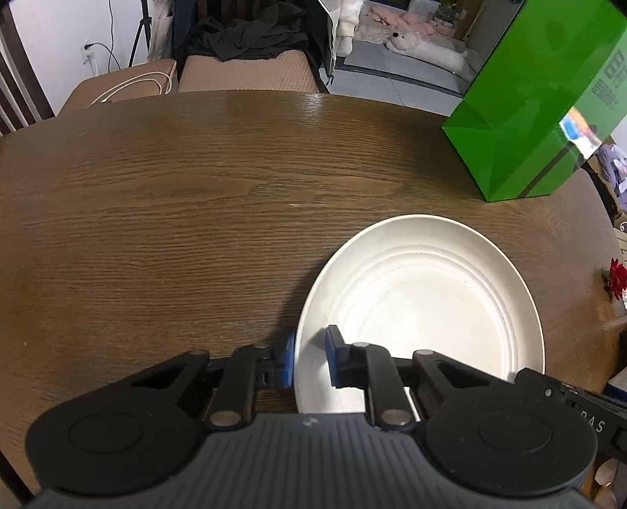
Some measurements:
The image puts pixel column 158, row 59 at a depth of 728 mm.
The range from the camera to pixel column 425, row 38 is 2023 mm.
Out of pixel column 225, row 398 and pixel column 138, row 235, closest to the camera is pixel column 225, row 398.
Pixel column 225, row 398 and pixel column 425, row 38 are 3109 mm apart.
